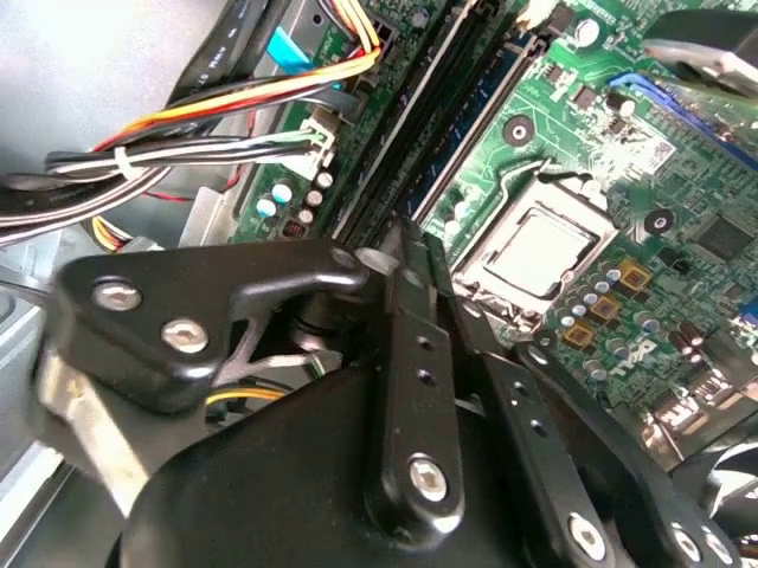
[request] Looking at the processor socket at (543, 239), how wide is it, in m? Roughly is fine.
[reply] 0.06 metres.
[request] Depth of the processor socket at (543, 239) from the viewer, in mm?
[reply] 197 millimetres.
